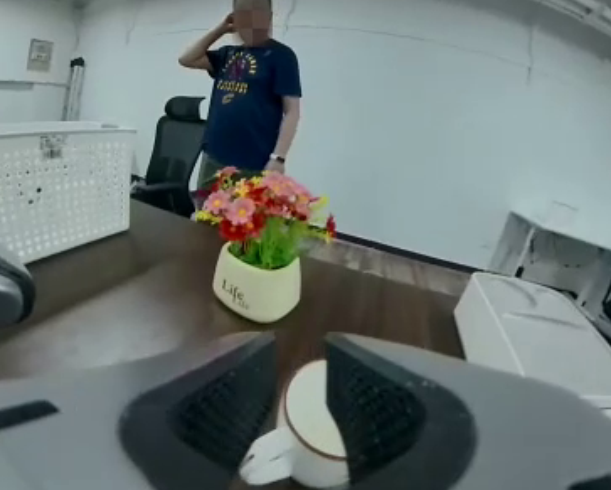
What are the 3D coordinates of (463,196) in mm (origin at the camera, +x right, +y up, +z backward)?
(1529, 435, -2189)

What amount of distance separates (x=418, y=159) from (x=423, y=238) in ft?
2.623

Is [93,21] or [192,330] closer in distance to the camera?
[192,330]

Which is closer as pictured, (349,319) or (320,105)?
(349,319)

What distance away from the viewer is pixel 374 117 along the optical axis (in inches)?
85.67

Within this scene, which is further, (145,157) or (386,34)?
(145,157)

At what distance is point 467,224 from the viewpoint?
2.278 metres

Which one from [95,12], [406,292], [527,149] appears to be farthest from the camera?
[95,12]

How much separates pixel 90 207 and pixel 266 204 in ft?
1.176

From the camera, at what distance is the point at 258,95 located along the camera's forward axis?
0.986 meters

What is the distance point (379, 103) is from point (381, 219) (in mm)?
1152

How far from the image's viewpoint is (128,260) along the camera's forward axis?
0.390m

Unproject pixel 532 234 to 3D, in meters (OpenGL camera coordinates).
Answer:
(1.996, 0.024, -1.808)

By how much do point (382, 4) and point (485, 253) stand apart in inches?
106.89

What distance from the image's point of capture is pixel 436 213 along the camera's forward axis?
91.82 inches

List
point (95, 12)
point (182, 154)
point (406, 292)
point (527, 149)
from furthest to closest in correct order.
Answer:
point (95, 12) > point (527, 149) > point (182, 154) > point (406, 292)

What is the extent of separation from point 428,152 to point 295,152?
1.329 meters

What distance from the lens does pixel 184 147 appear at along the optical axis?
4.762 feet

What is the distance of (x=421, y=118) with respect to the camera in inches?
81.09

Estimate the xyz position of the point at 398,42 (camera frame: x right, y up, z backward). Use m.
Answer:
(0.898, 1.876, -1.862)

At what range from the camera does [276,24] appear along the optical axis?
2.075 metres

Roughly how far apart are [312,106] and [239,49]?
1481 mm

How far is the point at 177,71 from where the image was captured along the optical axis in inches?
99.86
